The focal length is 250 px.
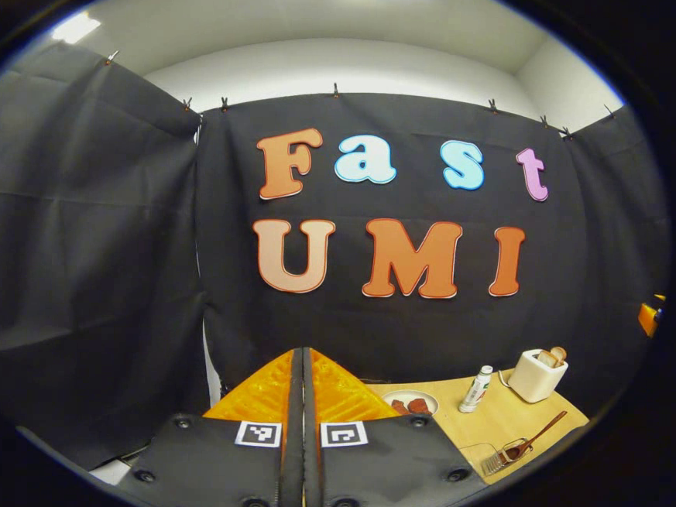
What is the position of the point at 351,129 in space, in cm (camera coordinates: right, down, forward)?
(7.0, -56.9, 89.4)

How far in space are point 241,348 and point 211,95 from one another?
4.814 ft

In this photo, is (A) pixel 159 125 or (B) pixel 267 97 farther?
(B) pixel 267 97

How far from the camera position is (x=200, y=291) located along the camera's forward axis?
933 millimetres

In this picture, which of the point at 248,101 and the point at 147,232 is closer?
the point at 147,232

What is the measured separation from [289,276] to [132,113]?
95.8cm

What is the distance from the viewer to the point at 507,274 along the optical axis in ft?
2.67

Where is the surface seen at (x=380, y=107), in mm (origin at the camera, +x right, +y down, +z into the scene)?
(209, -703, 880)

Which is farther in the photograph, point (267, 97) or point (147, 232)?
point (267, 97)

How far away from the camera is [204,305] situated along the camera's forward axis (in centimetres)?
94.1

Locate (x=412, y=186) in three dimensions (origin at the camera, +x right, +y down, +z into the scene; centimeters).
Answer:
(28.5, -28.1, 87.1)

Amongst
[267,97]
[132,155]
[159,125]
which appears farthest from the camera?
[267,97]

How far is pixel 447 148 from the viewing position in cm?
85.5

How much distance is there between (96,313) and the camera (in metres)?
0.42

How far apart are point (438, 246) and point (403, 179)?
0.31 m

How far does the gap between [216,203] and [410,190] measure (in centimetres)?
78.8

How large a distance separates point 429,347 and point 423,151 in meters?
0.86

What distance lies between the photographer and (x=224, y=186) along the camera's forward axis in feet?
3.07

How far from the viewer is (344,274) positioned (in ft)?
2.87

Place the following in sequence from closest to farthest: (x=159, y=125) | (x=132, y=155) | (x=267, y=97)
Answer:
1. (x=132, y=155)
2. (x=159, y=125)
3. (x=267, y=97)

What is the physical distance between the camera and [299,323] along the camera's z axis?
905 mm

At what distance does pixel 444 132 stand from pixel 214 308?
1303 millimetres

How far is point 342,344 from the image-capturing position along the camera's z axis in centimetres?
88.0
